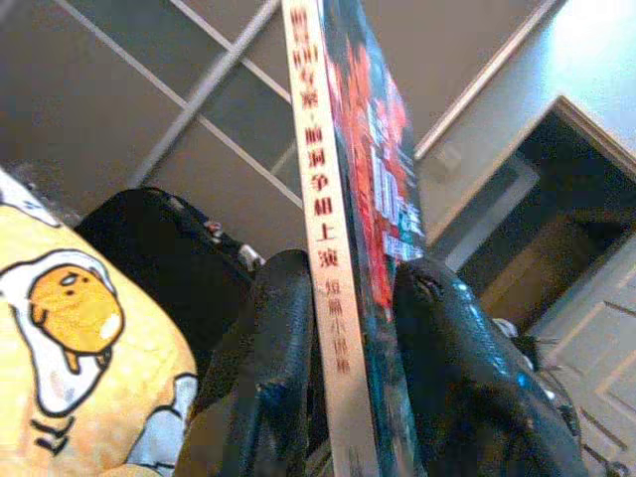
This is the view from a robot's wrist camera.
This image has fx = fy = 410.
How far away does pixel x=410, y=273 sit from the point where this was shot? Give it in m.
0.081 m
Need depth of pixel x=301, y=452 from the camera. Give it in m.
0.067 m
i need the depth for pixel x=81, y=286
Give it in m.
0.526 m
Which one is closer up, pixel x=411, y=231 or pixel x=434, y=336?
Pixel x=434, y=336
